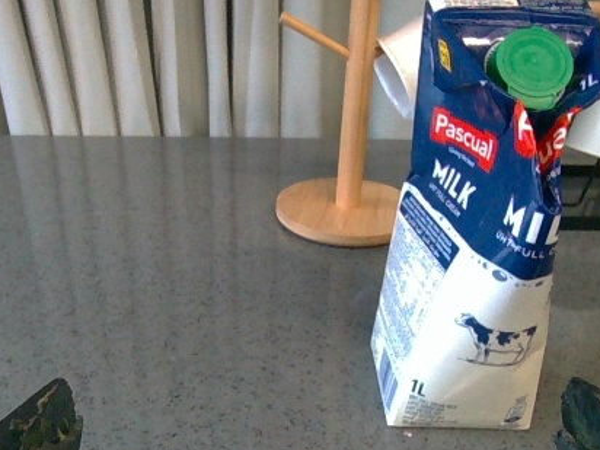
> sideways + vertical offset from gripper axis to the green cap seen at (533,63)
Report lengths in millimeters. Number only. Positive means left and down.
(-99, -25)
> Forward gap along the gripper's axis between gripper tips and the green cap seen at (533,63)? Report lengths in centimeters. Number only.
15.5
